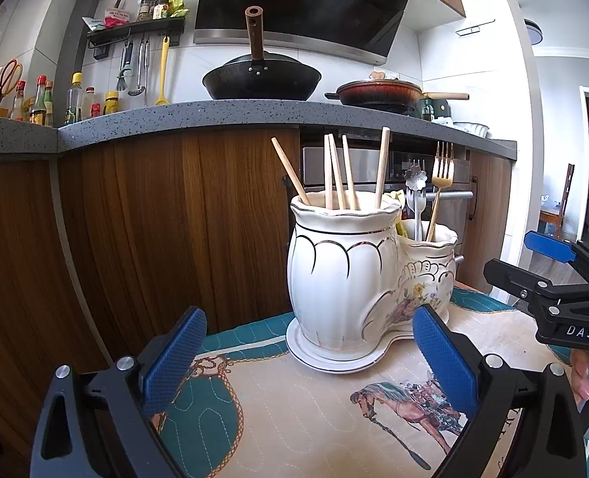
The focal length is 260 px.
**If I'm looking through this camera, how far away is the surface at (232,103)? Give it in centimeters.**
Approximately 36.5 cm

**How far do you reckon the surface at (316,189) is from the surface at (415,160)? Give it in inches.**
Approximately 11.4 in

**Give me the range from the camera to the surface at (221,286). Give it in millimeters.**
Approximately 473 mm

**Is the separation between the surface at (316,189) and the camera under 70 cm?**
Yes

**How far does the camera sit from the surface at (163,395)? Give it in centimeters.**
Approximately 6.4 cm

